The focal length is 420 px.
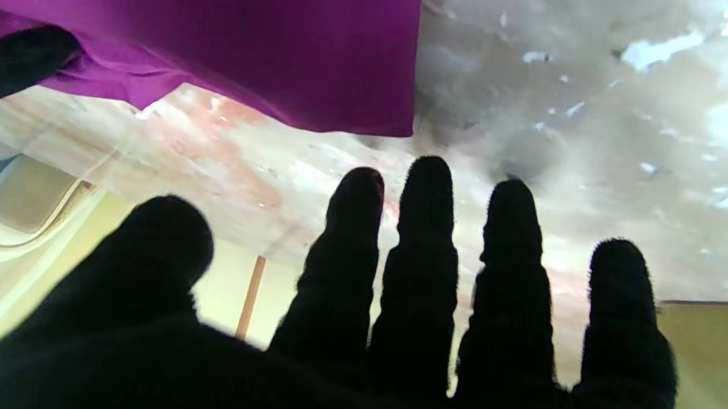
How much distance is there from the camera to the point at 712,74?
9.0 centimetres

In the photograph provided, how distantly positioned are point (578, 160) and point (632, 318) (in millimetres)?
53

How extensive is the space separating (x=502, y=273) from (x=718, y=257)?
0.097m

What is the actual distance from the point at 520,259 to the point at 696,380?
11.8 cm

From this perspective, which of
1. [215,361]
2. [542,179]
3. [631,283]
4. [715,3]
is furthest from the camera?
[542,179]

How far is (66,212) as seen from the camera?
0.540 metres

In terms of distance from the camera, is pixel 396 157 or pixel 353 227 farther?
pixel 396 157

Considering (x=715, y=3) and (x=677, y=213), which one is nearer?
(x=715, y=3)

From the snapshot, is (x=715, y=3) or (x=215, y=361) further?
(x=715, y=3)

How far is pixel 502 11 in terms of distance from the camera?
0.100 metres

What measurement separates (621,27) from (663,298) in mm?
147

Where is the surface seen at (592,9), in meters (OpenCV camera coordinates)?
(0.052, -0.044, 0.090)

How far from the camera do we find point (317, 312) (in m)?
0.094

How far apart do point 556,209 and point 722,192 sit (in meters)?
0.054

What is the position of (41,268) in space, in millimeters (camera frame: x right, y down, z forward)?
(-392, 77, 538)

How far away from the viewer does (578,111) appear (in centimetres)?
11.6

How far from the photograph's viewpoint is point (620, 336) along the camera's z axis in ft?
0.323

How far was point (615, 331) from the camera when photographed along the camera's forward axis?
0.328 feet

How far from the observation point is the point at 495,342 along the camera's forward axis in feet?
0.302

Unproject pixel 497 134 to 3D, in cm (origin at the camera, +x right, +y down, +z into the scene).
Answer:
(4.5, -2.4, 13.8)

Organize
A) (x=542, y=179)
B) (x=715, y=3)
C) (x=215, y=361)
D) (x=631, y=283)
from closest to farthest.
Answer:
(x=215, y=361)
(x=715, y=3)
(x=631, y=283)
(x=542, y=179)

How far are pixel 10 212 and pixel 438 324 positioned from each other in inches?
24.27

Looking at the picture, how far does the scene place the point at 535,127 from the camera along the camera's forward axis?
12.8 cm
